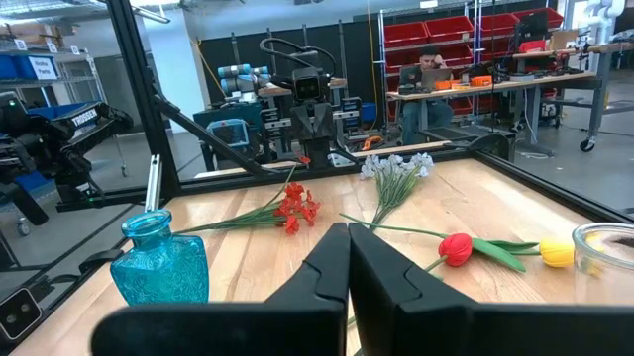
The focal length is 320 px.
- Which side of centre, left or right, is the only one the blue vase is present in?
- left
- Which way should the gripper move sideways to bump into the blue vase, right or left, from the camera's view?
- left
